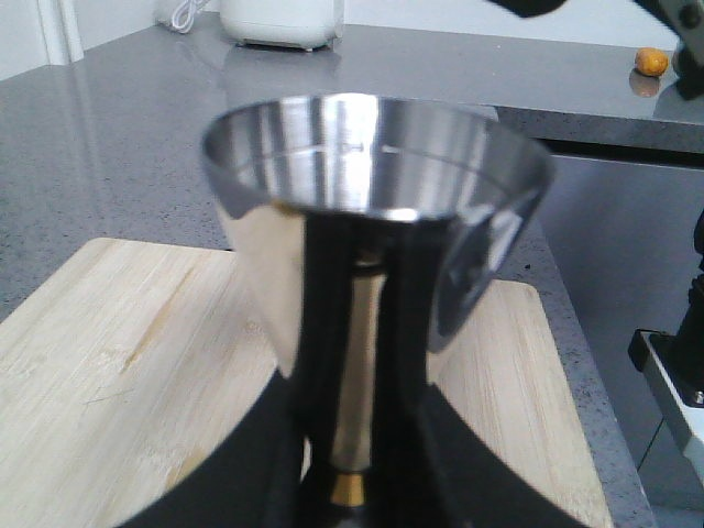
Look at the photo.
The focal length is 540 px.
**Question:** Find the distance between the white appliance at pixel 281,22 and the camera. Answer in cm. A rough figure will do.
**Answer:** 91

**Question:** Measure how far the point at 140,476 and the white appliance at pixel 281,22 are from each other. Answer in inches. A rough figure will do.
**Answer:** 33

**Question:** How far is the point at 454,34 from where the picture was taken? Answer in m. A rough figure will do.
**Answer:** 1.22

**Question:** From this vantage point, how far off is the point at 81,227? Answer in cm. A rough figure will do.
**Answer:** 39

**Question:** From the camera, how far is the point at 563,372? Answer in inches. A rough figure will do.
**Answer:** 11

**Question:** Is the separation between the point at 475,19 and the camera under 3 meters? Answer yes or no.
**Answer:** Yes

